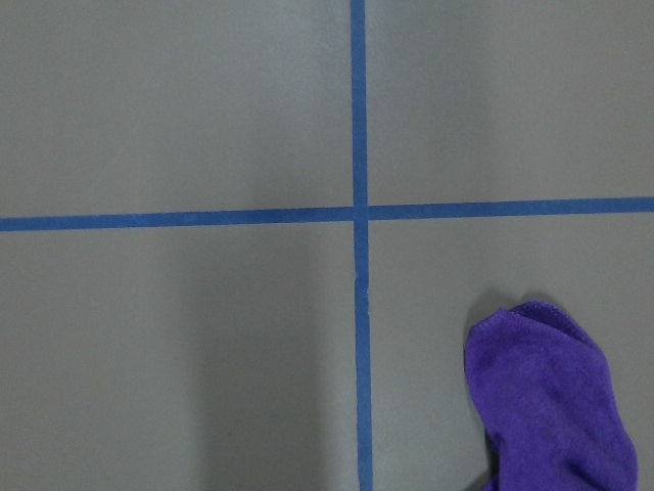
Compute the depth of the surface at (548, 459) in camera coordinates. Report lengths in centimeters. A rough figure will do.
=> Around 31 centimeters.
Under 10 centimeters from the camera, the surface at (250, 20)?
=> nope
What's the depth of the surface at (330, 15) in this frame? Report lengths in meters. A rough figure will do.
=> It's roughly 0.33 meters from the lens.
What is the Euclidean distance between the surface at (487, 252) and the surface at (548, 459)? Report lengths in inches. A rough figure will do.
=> It's about 5 inches.
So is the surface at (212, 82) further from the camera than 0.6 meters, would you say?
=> nope
